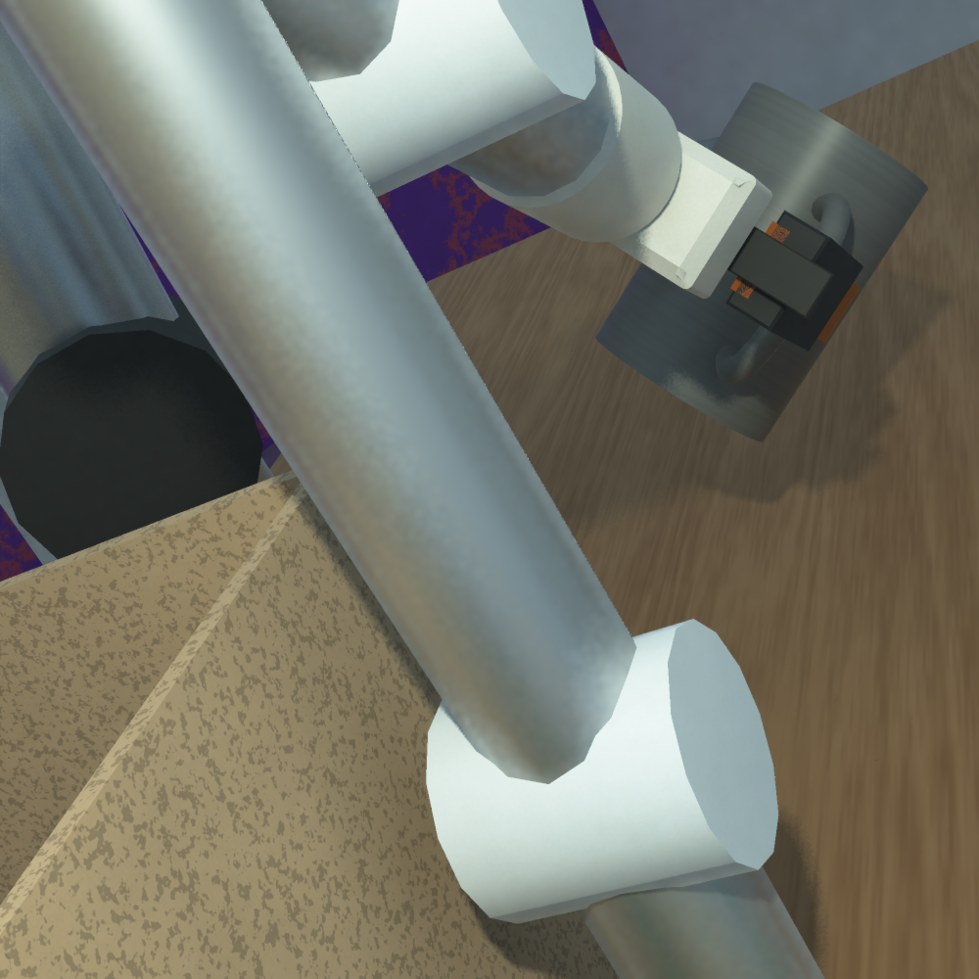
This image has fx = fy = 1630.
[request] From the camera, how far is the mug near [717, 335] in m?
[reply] 0.605 meters
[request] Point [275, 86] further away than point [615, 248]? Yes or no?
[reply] No
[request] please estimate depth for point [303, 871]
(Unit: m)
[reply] 0.341 meters
